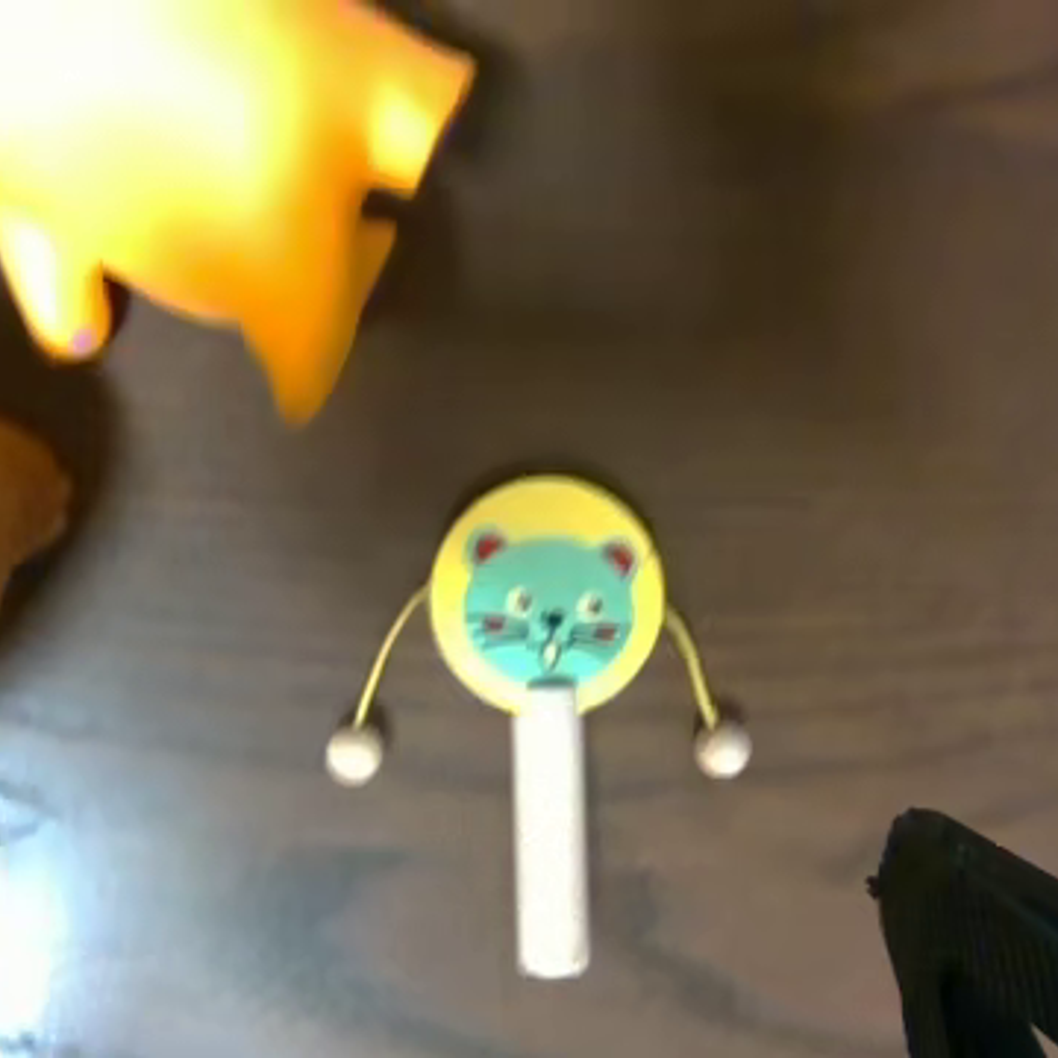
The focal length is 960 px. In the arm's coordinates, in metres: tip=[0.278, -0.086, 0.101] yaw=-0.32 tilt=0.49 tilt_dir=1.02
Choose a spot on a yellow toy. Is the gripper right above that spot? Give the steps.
Yellow toy: pixel (124, 133)
Going straight down, the gripper lands at: (361, 708)
Gap right in the picture ≈ -0.041 m
Gap up in the picture ≈ 0.098 m
Picture right, in the arm's axes = (cos(yaw), sin(yaw)) = (cos(-0.32), sin(-0.32)) = (0.949, -0.315)
Picture up, in the arm's axes = (-sin(yaw), cos(yaw)) = (0.315, 0.949)
Move = gap right × picture right + gap up × picture up = -0.041 × (0.949, -0.315) + 0.098 × (0.315, 0.949) = (-0.008, 0.106) m
Target = tip + move = (0.278, -0.086) + (-0.008, 0.106) = (0.270, 0.020) m
Distance to move = √((-0.008)² + 0.106²) = 0.106 m
Lined up (within 0.02 m)? 0.106 ≥ 0.02, so no
